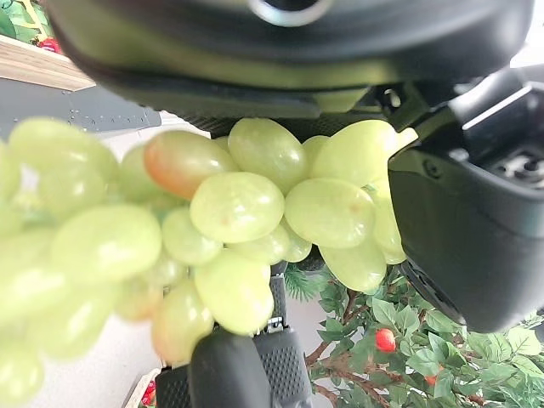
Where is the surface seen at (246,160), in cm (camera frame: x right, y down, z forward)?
(-1.2, -1.7, 8.2)

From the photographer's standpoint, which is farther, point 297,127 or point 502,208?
point 297,127

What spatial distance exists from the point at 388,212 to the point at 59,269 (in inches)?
3.69

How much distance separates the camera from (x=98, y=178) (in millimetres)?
75

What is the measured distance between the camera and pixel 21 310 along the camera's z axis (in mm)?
65

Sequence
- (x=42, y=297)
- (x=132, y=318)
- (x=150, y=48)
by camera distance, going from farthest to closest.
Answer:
(x=132, y=318)
(x=42, y=297)
(x=150, y=48)

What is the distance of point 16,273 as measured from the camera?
6.2 centimetres

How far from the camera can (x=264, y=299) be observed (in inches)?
3.47

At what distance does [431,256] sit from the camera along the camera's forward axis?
7.7 centimetres

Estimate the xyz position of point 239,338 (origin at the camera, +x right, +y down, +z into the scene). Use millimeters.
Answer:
(-16, 46, 93)

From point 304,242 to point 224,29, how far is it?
65 mm

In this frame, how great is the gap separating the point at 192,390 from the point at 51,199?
0.248ft

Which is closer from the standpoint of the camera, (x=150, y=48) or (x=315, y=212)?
(x=150, y=48)

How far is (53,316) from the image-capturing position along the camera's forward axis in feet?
0.222

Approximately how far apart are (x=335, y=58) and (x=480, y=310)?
7.6cm

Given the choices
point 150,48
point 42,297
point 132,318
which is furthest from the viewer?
point 132,318

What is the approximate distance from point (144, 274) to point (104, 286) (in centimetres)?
1.0

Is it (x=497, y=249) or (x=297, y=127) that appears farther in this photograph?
(x=297, y=127)

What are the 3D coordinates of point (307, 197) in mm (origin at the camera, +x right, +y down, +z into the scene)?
(7, -5, 80)

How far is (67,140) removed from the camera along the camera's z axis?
0.239 feet

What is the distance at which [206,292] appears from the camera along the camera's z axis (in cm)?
8.2

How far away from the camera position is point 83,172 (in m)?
0.073
